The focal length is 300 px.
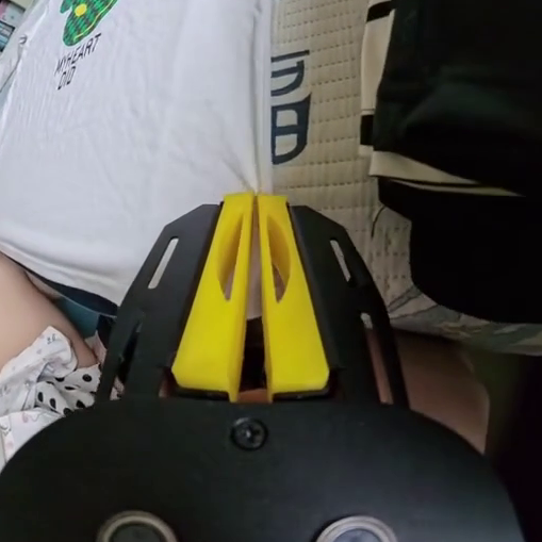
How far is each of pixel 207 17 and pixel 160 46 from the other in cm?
9.7

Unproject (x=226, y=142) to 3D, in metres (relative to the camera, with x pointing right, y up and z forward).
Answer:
(-0.054, 0.156, 0.339)

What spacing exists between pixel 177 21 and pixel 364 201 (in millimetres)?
429

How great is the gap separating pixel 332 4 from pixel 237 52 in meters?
0.144

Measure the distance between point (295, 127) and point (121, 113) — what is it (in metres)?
0.314

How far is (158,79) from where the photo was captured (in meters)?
0.381

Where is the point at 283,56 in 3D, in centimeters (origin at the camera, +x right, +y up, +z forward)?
(2.0, 26.0, 30.6)

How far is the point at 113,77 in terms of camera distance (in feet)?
1.397

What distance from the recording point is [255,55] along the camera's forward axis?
12.61 inches

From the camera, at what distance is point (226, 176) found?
0.336m

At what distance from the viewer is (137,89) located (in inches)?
15.66

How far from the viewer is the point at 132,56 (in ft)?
1.330

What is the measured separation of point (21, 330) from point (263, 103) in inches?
39.33

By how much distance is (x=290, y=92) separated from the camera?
12.05 inches

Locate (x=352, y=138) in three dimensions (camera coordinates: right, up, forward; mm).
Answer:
(87, 132, 281)

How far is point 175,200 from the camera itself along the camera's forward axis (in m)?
0.366

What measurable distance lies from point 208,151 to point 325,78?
0.555 ft

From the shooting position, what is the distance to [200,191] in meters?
0.350
